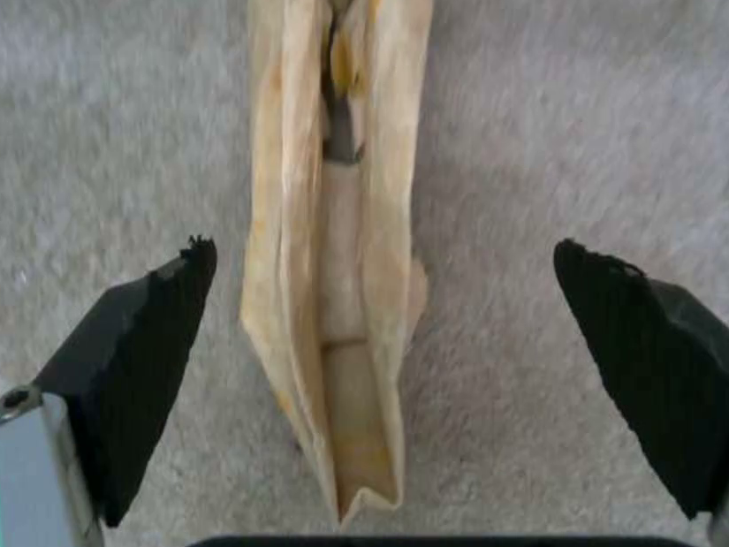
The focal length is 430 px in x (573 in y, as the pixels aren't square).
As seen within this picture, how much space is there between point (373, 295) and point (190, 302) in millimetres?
60

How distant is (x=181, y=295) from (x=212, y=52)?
0.443 feet

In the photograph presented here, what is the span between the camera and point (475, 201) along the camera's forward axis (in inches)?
7.91

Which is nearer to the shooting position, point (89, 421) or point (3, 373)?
point (89, 421)

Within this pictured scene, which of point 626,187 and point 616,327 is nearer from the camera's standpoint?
point 616,327

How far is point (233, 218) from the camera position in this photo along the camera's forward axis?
0.200 meters

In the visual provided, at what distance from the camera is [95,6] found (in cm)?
20.5

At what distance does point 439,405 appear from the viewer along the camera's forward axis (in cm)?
19.7

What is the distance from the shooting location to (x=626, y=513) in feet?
0.642

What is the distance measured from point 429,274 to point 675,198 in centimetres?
11.8

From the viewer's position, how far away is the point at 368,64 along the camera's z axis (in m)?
0.152

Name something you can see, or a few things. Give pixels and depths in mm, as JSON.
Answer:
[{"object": "paper bag", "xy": [337, 293], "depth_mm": 160}]

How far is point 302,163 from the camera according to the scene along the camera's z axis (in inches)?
6.07

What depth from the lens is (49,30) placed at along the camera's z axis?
0.672ft

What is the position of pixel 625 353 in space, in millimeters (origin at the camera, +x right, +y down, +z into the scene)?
(60, 14, 99)

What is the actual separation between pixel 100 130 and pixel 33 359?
8.7 cm

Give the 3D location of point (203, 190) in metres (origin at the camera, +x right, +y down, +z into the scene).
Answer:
(-0.076, -0.030, 0.201)
